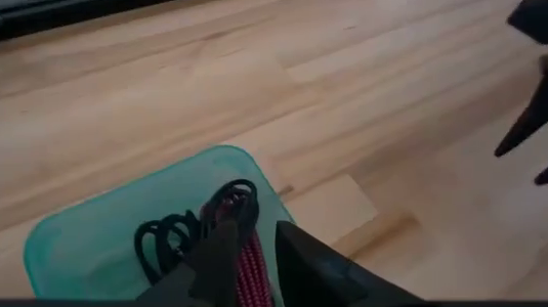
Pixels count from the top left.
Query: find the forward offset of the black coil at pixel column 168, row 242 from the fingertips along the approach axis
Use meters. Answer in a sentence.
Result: The remaining forward travel before the fingers are even with the black coil at pixel column 168, row 242 is 0.087 m.
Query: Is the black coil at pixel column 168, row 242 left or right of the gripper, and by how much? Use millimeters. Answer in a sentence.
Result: To line the gripper up with the black coil at pixel column 168, row 242, it needs to move 49 mm left.
